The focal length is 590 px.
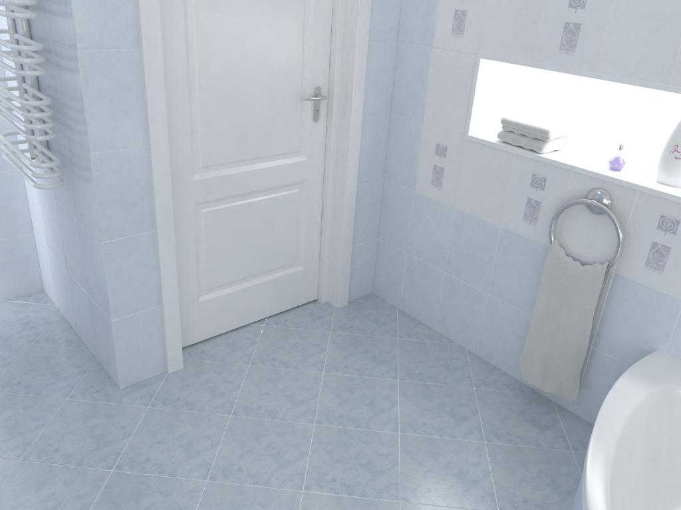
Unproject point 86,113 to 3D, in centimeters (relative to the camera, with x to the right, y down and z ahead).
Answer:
(-84, -47, 194)

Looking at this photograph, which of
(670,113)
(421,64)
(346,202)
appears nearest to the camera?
(670,113)

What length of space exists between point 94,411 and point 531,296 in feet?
6.01

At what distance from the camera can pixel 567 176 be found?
7.35 feet

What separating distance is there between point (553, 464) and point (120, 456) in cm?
159

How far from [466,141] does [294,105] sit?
0.77 meters

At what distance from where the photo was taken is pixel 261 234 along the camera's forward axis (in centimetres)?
277

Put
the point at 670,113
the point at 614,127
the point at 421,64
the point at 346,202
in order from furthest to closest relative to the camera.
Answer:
1. the point at 346,202
2. the point at 421,64
3. the point at 614,127
4. the point at 670,113

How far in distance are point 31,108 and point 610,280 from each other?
229 centimetres

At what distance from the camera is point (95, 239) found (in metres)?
2.19

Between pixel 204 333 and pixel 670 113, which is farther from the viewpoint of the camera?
pixel 204 333

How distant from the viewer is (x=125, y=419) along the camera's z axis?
2275mm

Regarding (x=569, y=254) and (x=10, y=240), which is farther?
(x=10, y=240)

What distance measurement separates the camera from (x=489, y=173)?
251 centimetres

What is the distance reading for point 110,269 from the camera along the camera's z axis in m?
2.20

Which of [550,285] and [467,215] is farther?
[467,215]

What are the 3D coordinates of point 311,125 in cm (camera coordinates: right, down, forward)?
(-13, -60, 271)

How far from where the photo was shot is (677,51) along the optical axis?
1.85 meters

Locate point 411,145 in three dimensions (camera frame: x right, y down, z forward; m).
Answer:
(0.34, -0.52, 2.81)

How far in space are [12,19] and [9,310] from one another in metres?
1.39

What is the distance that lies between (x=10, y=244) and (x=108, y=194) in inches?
45.2

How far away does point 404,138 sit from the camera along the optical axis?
2833 millimetres

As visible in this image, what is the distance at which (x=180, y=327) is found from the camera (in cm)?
249
